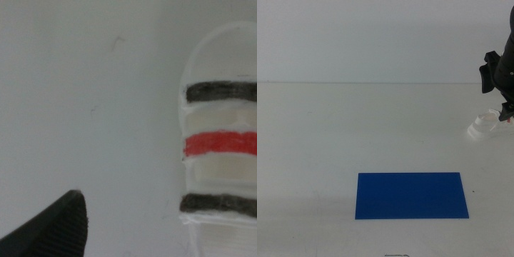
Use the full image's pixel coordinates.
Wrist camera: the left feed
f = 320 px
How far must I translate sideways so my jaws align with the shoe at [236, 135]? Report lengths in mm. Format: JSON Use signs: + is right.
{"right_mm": 21}
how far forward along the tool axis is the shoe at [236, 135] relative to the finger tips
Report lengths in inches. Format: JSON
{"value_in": 0.5}
